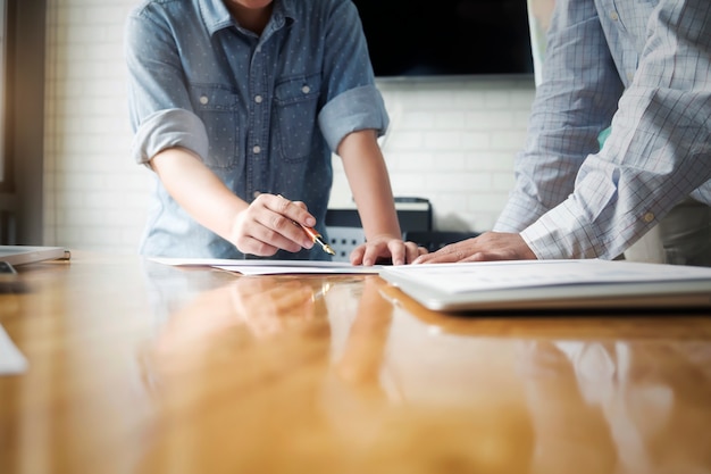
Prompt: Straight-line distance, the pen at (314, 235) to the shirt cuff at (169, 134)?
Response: ~0.40 meters

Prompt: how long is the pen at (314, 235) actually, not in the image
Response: ~0.12 meters

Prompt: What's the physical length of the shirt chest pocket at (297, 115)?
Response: ~0.16 meters

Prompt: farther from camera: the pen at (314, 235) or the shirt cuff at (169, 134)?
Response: the shirt cuff

